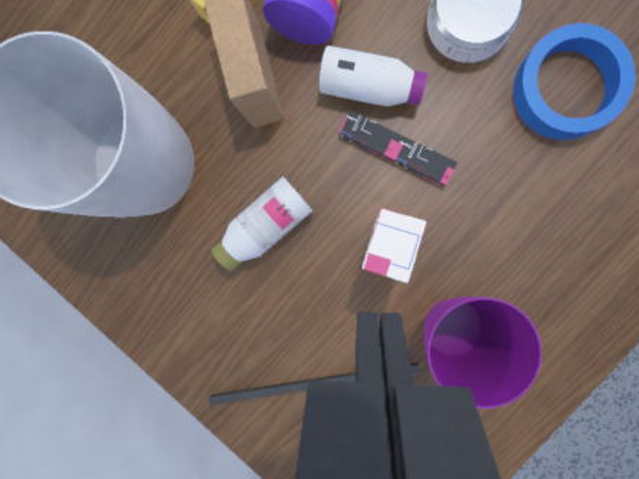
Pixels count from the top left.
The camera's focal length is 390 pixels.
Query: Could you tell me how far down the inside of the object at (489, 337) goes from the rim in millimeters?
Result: Roughly 101 mm.
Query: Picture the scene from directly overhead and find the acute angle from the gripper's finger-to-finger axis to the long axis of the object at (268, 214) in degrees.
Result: Roughly 42 deg.
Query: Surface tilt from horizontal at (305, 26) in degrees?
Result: Roughly 90 deg.
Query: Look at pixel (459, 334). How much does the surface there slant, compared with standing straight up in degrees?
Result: Roughly 90 deg.
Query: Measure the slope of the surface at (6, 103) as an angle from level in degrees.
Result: Roughly 89 deg.
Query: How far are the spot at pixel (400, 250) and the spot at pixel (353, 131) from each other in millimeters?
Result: Roughly 159 mm.
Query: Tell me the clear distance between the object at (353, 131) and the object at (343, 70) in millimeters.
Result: Roughly 10 mm.
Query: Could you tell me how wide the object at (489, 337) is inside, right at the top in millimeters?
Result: Roughly 82 mm.
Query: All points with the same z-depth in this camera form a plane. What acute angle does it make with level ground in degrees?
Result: Roughly 7 deg.
